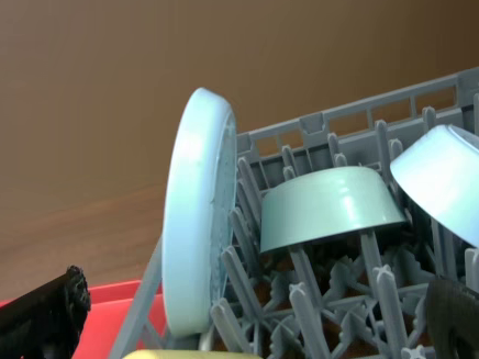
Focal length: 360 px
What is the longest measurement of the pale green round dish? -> approximately 10 cm
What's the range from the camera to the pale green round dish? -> approximately 25 cm
